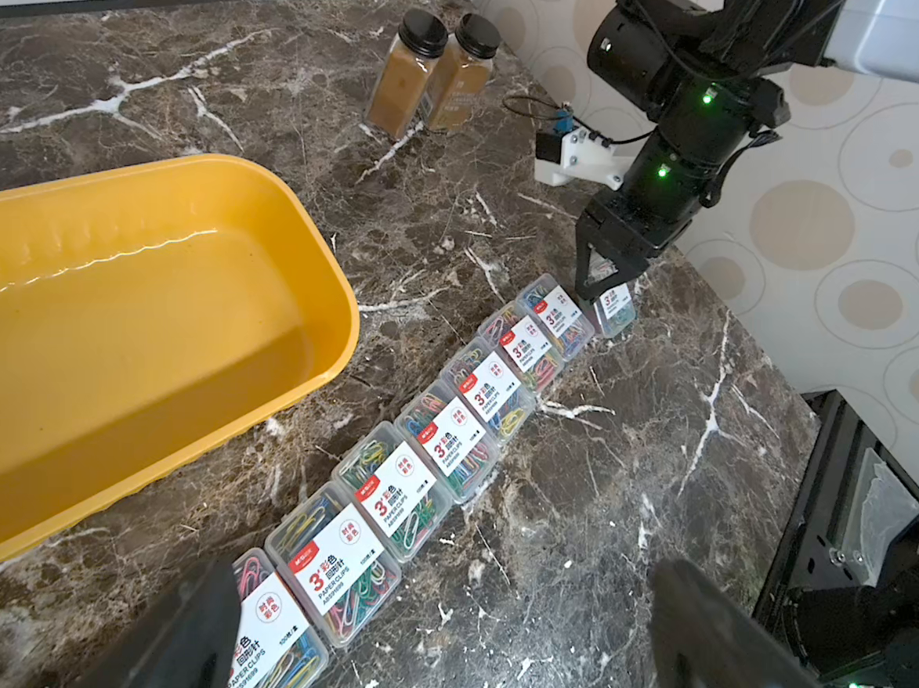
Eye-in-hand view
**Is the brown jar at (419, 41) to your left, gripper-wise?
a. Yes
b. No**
a.

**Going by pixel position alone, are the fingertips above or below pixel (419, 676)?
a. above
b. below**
a.

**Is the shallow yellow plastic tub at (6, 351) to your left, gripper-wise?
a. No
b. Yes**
b.

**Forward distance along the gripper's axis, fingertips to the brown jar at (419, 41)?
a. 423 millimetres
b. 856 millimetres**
a.

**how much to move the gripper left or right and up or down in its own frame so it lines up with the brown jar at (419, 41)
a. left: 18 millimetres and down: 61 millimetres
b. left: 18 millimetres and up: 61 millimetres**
b.

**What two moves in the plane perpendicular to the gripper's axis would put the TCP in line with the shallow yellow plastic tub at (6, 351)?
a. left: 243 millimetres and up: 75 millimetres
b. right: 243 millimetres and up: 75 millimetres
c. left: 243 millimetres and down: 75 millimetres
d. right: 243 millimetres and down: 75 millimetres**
c.

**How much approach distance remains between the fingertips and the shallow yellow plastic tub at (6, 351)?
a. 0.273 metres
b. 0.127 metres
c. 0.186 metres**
c.

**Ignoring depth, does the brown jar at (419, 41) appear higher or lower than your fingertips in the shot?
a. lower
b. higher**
b.

